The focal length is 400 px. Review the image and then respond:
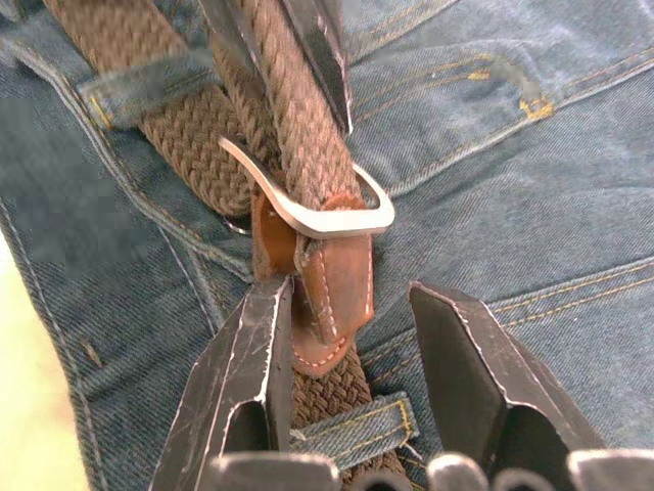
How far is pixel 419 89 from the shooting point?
6.66 inches

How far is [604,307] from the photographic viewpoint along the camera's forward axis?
152mm

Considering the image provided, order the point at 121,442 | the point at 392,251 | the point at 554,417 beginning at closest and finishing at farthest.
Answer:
the point at 554,417 → the point at 121,442 → the point at 392,251

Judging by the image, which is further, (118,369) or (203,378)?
(118,369)

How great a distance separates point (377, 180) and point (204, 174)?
0.059m

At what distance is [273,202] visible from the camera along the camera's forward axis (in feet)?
0.279

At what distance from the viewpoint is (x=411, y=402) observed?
0.385 feet

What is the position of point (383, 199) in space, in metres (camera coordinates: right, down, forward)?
(0.017, -0.014, 0.125)

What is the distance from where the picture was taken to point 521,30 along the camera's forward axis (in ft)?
0.655

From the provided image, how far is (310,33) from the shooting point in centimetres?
9.0

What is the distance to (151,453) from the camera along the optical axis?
10.0 cm

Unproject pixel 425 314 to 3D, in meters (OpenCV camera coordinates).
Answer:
(0.022, 0.016, 0.090)

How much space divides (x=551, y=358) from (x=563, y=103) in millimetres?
119

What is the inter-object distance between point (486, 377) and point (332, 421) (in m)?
0.056

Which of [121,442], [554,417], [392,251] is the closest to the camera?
[554,417]

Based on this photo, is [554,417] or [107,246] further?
[107,246]

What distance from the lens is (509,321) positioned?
140mm

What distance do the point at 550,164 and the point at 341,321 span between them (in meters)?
0.124

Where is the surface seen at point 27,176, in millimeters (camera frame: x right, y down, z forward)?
(-91, -20, 120)

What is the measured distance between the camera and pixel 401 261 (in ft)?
0.450

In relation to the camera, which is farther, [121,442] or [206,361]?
[121,442]

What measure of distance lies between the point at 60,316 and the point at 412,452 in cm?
10.4

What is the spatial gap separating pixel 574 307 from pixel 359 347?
0.286 ft
